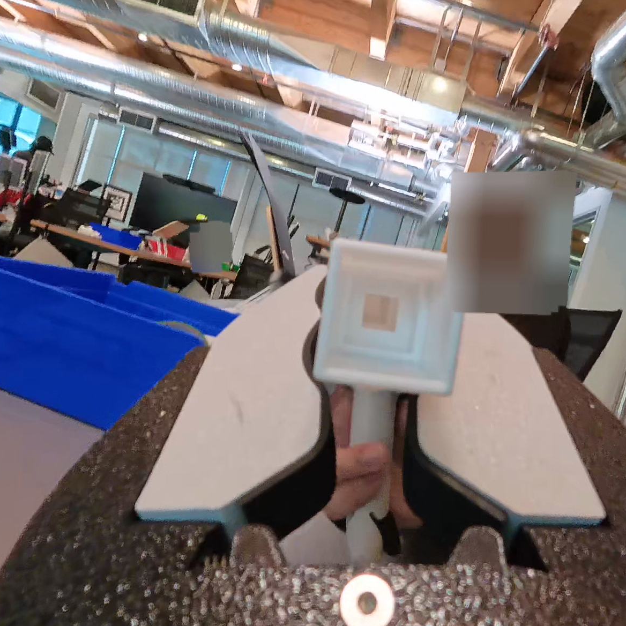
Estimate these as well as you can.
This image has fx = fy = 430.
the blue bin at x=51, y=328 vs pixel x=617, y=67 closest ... The blue bin at x=51, y=328
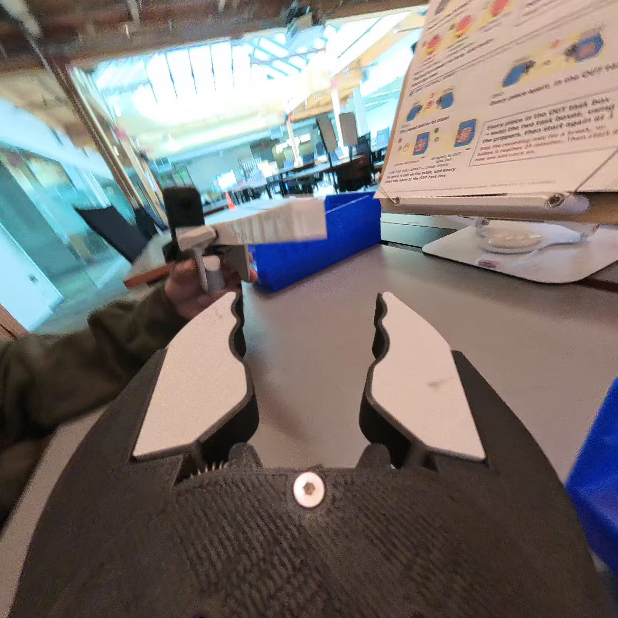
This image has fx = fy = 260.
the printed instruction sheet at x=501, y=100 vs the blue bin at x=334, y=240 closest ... The printed instruction sheet
